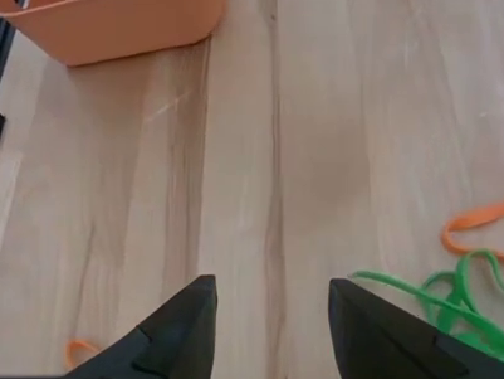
How far should you strafe to line up with the orange basket at (87, 27)? (Unit: centimetres)
Answer:
Roughly 10.8 cm to the left.
What's the depth to the orange basket at (87, 27)? (Unit: centimetres)
Answer:
Estimated at 26.2 cm.
